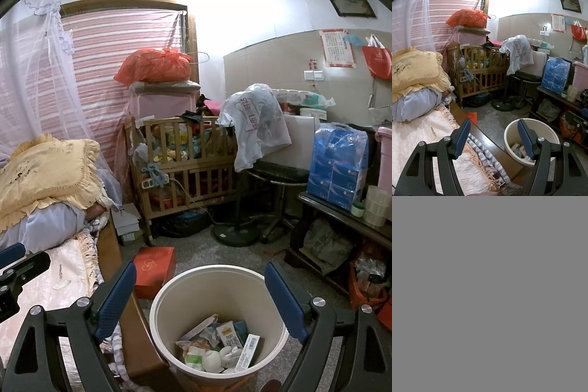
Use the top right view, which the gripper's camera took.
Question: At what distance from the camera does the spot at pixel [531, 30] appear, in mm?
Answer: 1214 millimetres.

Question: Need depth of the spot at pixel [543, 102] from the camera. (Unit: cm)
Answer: 98.5 centimetres.

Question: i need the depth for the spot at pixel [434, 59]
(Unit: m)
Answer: 0.493 metres.

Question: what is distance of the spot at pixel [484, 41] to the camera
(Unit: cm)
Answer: 125.7 centimetres.

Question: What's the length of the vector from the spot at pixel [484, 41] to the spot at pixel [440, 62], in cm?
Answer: 93.4 centimetres.

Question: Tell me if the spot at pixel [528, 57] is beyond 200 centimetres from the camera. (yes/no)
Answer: No.

